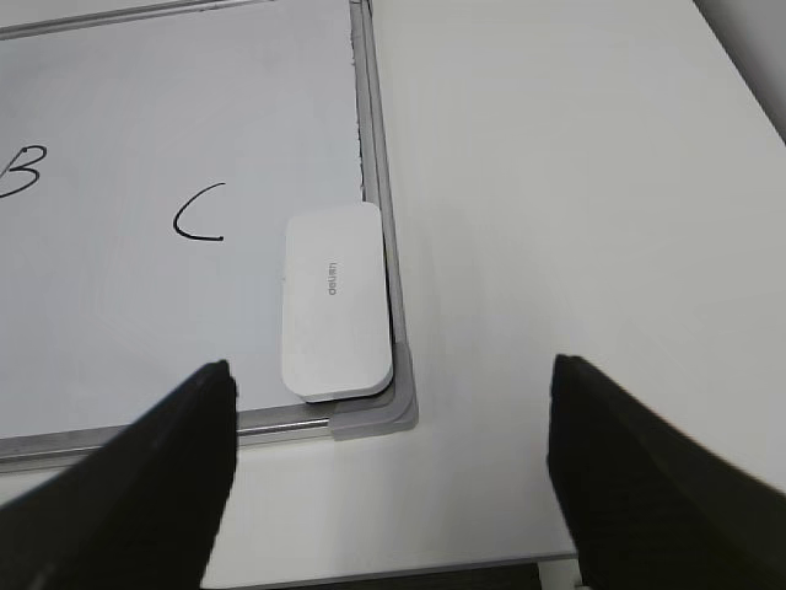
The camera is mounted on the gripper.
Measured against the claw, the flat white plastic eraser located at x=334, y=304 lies left.
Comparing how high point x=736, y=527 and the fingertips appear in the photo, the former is lower.
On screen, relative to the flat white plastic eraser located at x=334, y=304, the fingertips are lower.
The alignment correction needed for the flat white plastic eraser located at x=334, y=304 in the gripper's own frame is 1 in left and 3 in down.
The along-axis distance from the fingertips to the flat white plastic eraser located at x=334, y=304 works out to 8 in.
